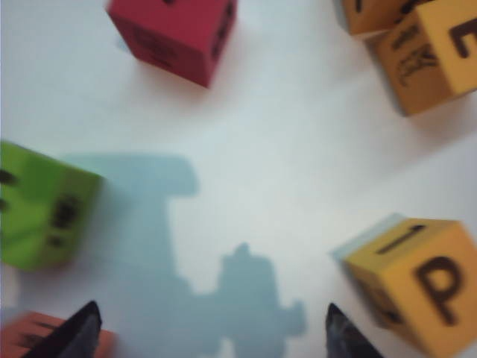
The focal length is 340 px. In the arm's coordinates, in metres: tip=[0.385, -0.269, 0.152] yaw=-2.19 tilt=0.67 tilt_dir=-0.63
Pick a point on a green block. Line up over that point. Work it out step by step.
Green block: pixel (48, 194)
Where the gripper would land: (227, 271)
Error right in the picture: about -0.081 m
Error up in the picture: about 0.039 m
Picture right, in the arm's axes = (cos(yaw), sin(yaw)) = (cos(-2.19), sin(-2.19)) = (-0.580, -0.814)
Picture up, in the arm's axes = (-sin(yaw), cos(yaw)) = (0.814, -0.580)
Move = error right * picture right + error up * picture up = -0.081 * (-0.580, -0.814) + 0.039 * (0.814, -0.580) = (0.079, 0.043) m
Target = tip + move = (0.385, -0.269) + (0.079, 0.043) = (0.464, -0.226) m
Length of the move = sqrt(0.079^2 + 0.043^2) = 0.090 m
Lined up before moving (within 0.02 m)? 0.090 >= 0.02, so no
